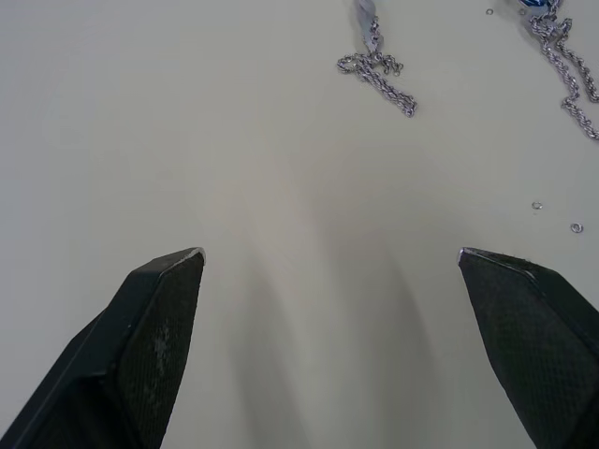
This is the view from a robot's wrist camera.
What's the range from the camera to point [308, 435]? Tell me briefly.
Point [308, 435] lies at roughly 12.0 centimeters from the camera.

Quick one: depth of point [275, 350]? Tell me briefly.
Point [275, 350] appears at a camera distance of 13.1 centimeters.

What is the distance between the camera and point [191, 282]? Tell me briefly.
In camera coordinates, point [191, 282] has a depth of 9.0 centimeters.

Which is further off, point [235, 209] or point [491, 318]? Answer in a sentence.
Of point [235, 209] and point [491, 318], the more distant from the viewpoint is point [235, 209].

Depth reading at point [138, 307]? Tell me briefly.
The camera's distance to point [138, 307] comes out to 6.4 centimeters.

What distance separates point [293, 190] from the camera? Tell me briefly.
In camera coordinates, point [293, 190] has a depth of 15.3 centimeters.

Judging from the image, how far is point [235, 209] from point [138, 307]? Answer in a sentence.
Measured point to point, point [235, 209] and point [138, 307] are 9.2 centimeters apart.

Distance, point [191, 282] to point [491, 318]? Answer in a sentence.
The vector from point [191, 282] to point [491, 318] has a length of 7.1 centimeters.

